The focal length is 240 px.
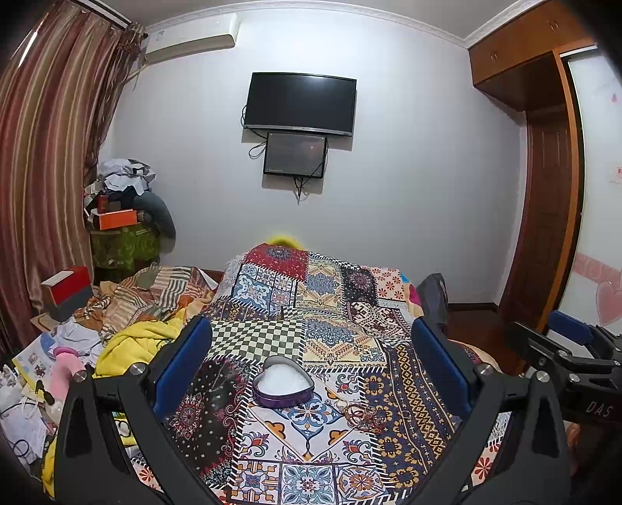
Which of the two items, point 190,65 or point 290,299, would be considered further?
point 190,65

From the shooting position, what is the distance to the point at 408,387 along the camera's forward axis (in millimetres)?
385

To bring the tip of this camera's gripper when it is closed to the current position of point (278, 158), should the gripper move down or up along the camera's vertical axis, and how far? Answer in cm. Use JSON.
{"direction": "up", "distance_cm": 63.3}

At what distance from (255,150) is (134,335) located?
4.620ft

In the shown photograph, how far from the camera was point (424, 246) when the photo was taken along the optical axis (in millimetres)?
1716

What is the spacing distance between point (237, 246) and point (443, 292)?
1.58m

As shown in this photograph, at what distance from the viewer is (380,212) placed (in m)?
1.64

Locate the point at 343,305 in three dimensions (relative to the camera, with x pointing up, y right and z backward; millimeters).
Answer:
(-192, 110, -818)

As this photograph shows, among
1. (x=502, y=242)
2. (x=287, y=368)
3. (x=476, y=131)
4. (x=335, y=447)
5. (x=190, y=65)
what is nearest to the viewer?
(x=335, y=447)

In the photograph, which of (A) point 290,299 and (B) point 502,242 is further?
(B) point 502,242

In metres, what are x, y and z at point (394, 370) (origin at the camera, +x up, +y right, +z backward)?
(-0.243, 0.167, -0.420)

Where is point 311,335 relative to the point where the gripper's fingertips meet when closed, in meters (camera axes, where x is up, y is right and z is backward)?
(-0.148, -0.002, -0.359)

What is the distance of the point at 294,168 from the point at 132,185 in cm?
112.5

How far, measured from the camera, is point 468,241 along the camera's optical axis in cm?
170.2

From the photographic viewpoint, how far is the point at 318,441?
259 millimetres

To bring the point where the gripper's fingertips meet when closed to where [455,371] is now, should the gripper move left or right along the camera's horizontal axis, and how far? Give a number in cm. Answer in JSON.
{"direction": "right", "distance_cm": 5.3}

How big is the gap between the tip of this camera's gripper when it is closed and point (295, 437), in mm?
261

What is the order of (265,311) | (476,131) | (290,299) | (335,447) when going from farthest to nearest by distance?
(476,131), (290,299), (265,311), (335,447)

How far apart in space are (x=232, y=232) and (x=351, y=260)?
2.932ft

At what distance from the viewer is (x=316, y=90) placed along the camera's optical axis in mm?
1343

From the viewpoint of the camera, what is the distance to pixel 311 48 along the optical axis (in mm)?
1296

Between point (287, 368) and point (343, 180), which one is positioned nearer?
point (287, 368)

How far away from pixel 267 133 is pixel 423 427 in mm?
1662

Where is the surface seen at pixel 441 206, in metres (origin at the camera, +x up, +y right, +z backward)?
(0.339, 0.998, -1.626)

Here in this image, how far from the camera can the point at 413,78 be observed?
1.35 meters

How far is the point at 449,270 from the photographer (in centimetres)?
177.6

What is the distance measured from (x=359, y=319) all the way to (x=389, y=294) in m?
0.22
